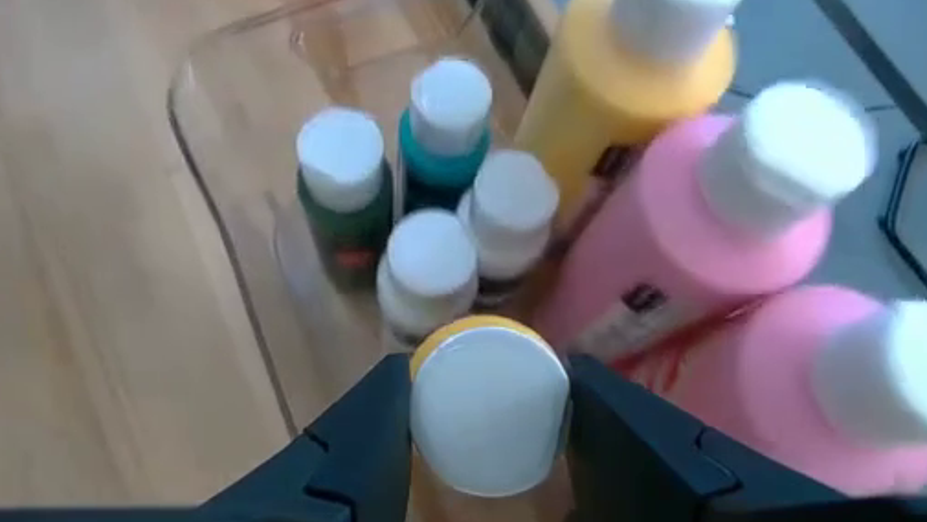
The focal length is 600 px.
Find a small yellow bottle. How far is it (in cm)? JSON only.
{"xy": [637, 67], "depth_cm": 15.1}
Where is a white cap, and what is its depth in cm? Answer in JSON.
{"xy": [911, 375], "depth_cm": 10.7}
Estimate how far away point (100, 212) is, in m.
0.277
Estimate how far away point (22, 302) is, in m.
0.261
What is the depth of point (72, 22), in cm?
31.0
